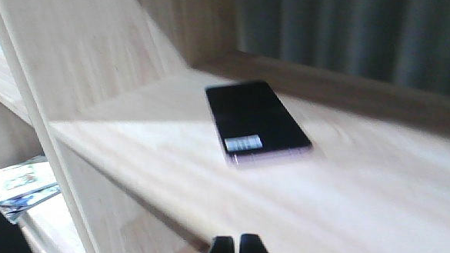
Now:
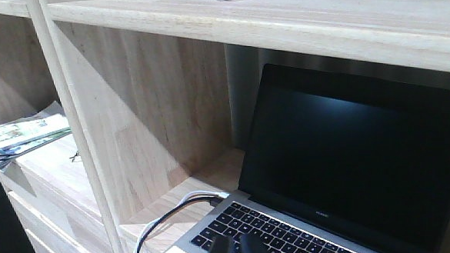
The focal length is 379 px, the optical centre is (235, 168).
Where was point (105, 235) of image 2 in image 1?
out of view
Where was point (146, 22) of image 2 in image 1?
[146, 187]
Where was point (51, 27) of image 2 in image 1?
[55, 143]
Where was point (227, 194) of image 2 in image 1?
out of view
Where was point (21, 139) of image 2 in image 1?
[34, 186]
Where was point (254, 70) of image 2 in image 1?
hidden
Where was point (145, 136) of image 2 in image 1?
[153, 225]
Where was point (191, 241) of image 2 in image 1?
out of view
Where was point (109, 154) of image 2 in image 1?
[113, 250]
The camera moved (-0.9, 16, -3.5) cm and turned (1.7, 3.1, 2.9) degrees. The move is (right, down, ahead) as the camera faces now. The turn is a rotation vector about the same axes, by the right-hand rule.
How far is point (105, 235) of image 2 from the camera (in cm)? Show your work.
In image 1: out of view, so can't triangulate
Depth by eye ≈ 66.5 cm
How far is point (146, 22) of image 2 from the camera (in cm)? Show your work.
In image 1: (146, 187)
Lens distortion: small
With the camera's turn undone = (146, 187) rotated by (-1.7, -3.1, -2.9) degrees = (125, 204)
Disparity in y = 204 − 22 = 182 px
Pixels from centre = 204 − 168 = 36 px
Depth = (focal length × move down − pixels from centre × move ahead) ÷ disparity = (379 × 16 − 36 × (-3.5)) ÷ 182 = (6064 − (-126)) ÷ 182 = 6190 ÷ 182 = 34.0 cm
